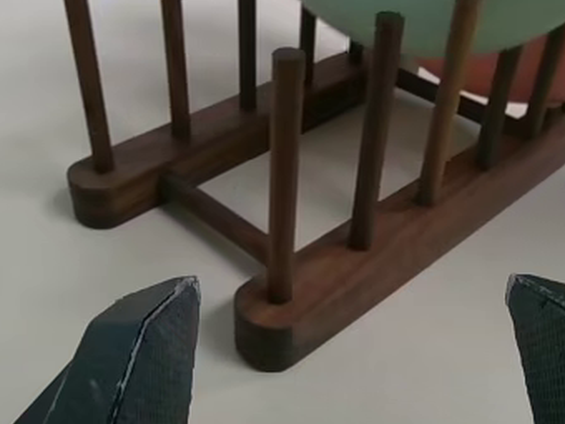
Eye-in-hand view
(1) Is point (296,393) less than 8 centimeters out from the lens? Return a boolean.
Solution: False
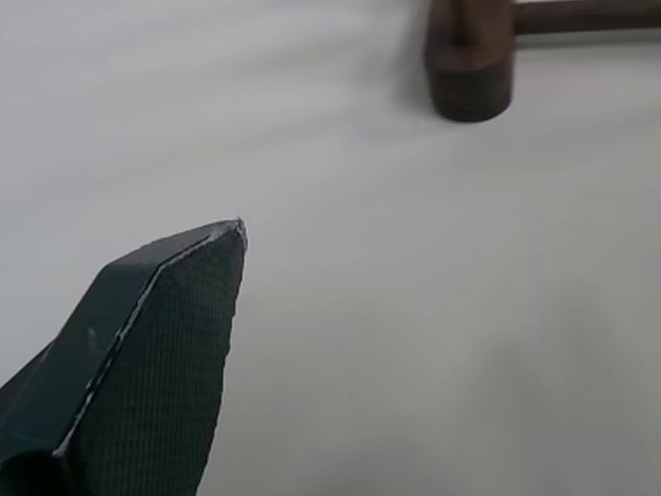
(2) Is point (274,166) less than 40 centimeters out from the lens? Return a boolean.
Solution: True
